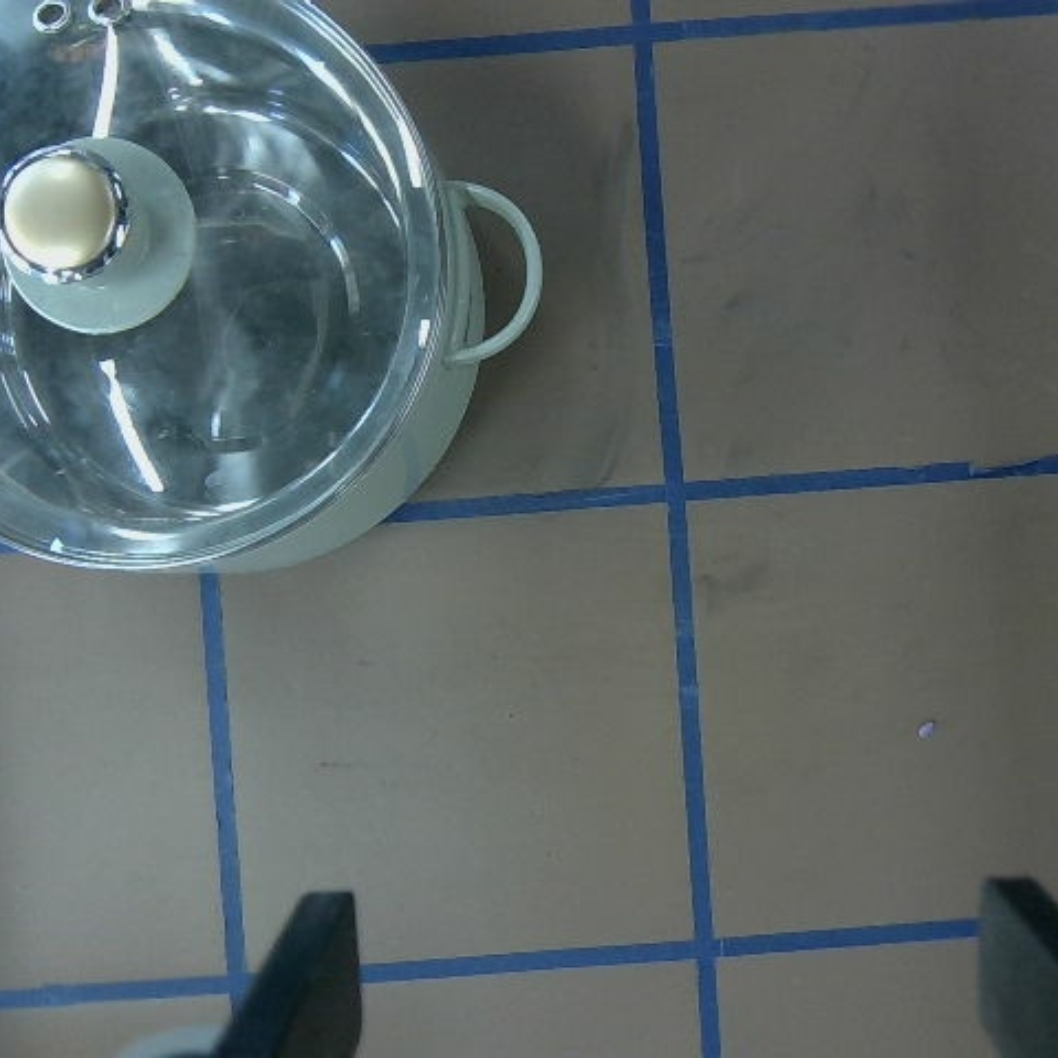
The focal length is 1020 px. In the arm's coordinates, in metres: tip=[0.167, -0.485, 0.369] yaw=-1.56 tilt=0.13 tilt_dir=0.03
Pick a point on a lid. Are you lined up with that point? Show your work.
Lid: pixel (142, 307)
Where the gripper would land: (614, 671)
Offset right in the image ≈ -0.165 m
Offset up in the image ≈ 0.146 m
Image right, in the arm's axes = (cos(yaw), sin(yaw)) = (cos(-1.56), sin(-1.56)) = (0.011, -1.000)
Image up, in the arm's axes = (-sin(yaw), cos(yaw)) = (1.000, 0.011)
Move = offset right × image right + offset up × image up = -0.165 × (0.011, -1.000) + 0.146 × (1.000, 0.011) = (0.144, 0.167) m
Target = tip + move = (0.167, -0.485) + (0.144, 0.167) = (0.311, -0.318) m
Distance to move = √(0.144² + 0.167²) = 0.221 m
Lined up (within 0.02 m)? 0.221 ≥ 0.02, so no
